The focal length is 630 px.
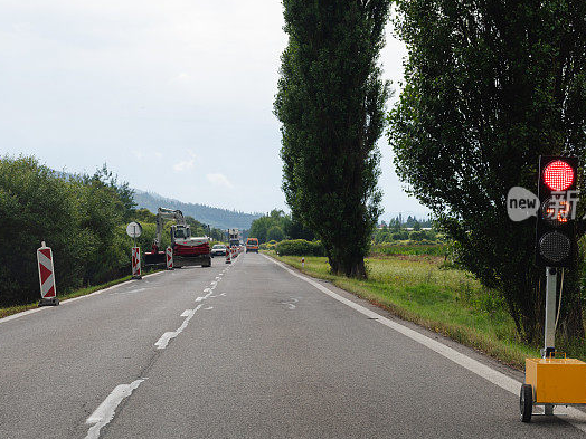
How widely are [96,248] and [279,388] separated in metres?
21.9

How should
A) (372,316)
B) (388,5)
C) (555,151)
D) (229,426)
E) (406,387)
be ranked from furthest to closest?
(388,5) > (372,316) > (555,151) > (406,387) > (229,426)

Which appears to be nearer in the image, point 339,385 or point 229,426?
point 229,426

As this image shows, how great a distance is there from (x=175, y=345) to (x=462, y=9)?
21.2 feet

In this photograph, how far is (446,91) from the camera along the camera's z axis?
9364 mm

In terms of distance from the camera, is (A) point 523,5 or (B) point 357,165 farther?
(B) point 357,165

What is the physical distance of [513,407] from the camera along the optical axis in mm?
5333

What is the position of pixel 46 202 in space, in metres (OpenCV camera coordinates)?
(-7.98, -0.55, 20.64)

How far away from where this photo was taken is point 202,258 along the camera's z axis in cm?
4236

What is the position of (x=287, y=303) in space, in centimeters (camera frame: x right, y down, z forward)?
(-12, 204, 1544)

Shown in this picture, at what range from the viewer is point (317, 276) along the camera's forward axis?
27133mm

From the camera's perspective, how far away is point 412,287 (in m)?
21.2

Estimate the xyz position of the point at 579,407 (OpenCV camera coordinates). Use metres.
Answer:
(2.51, 1.64, 5.51)

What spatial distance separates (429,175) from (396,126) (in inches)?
38.5

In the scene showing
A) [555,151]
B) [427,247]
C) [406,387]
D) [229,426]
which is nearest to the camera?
[229,426]

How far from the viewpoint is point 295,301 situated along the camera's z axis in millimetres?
16038

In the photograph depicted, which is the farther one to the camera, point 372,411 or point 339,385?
point 339,385

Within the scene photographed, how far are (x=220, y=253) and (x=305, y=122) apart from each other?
157ft

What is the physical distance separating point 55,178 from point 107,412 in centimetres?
1811

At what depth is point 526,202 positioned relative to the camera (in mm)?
7416

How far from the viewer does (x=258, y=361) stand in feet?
25.1

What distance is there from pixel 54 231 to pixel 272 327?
41.6ft

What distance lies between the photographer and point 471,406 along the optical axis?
537cm
